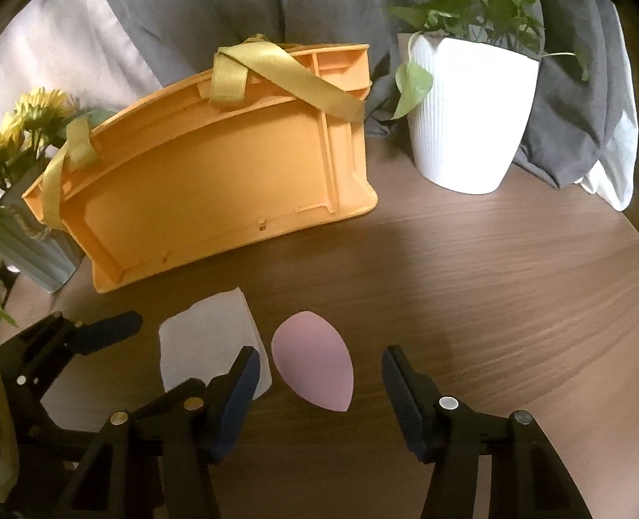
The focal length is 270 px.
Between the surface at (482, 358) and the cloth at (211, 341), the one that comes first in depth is the surface at (482, 358).
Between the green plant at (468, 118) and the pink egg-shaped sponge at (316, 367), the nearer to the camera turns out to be the pink egg-shaped sponge.
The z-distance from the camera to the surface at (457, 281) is 0.175 m.
